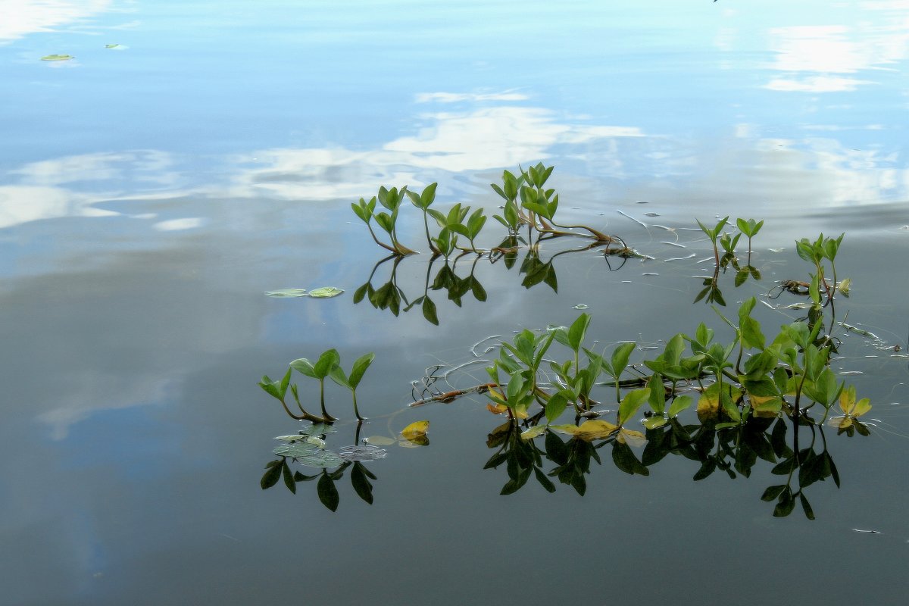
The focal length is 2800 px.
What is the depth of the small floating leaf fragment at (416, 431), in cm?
387.9
